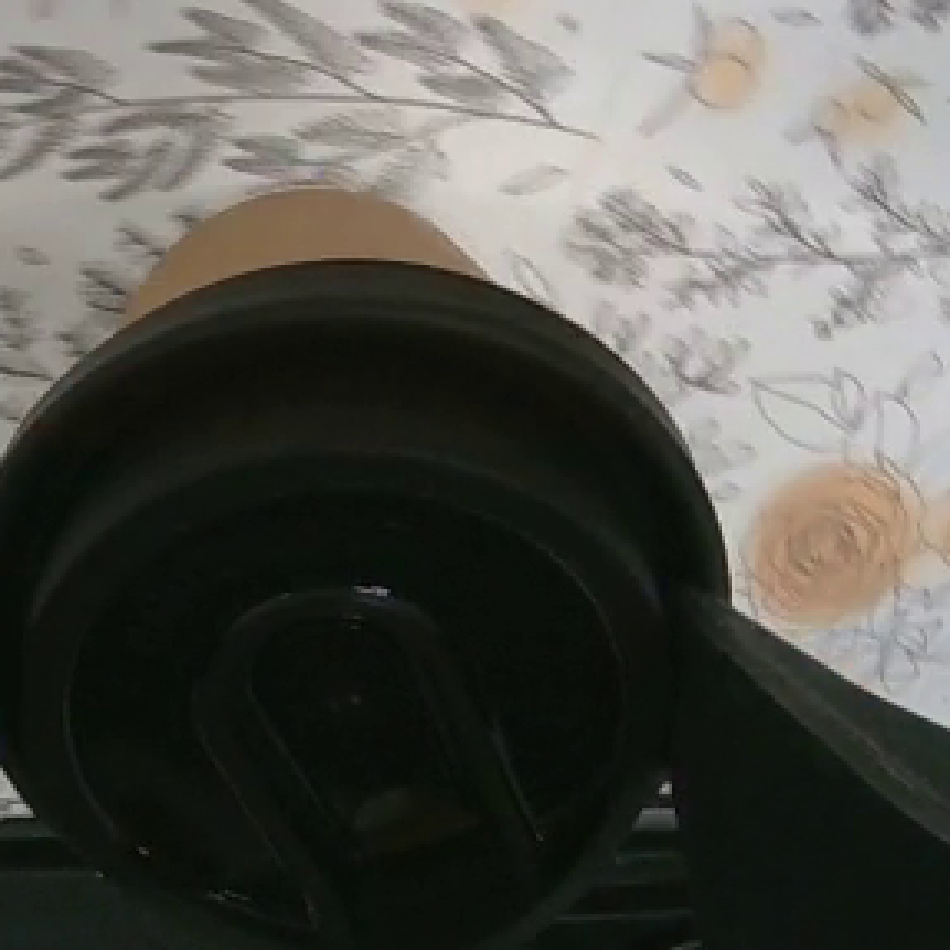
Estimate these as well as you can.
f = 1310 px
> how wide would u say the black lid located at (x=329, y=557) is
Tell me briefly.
To fit around the black lid located at (x=329, y=557), the fingers should spread 7.9cm.
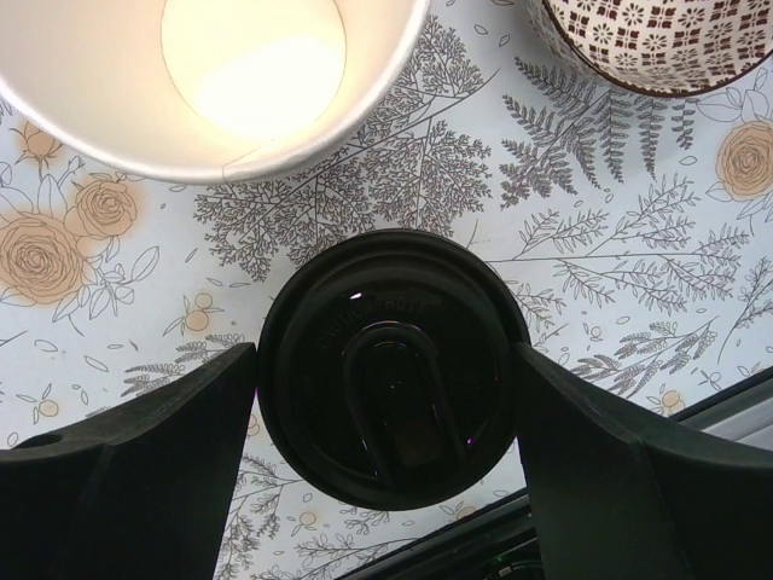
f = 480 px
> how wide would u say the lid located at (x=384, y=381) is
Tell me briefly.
To fit around the lid located at (x=384, y=381), the fingers should spread 7.8cm.
